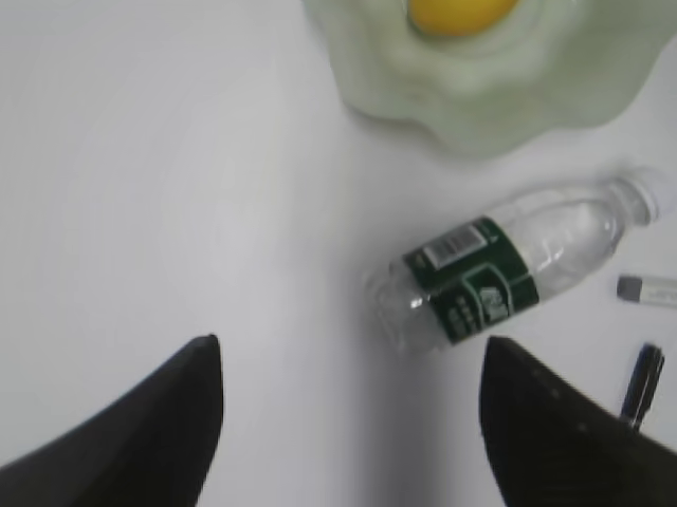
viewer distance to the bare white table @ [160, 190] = 32.3 cm
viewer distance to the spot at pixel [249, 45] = 31.7 cm
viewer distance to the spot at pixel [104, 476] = 6.7 cm
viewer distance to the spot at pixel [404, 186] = 32.4 cm
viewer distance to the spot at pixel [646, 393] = 32.6 cm
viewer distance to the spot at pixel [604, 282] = 32.9 cm
